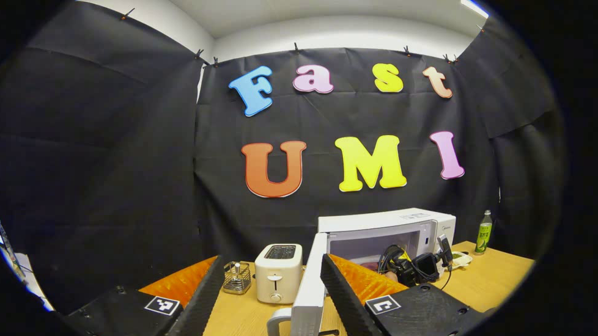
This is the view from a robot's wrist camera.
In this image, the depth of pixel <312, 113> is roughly 944 millimetres.
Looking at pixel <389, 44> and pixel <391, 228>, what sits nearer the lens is pixel <391, 228>.
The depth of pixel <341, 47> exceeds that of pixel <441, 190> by 247 millimetres.
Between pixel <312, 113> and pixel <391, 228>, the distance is 719 millimetres.
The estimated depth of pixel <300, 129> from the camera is 928 millimetres.
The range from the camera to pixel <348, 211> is 823 millimetres.
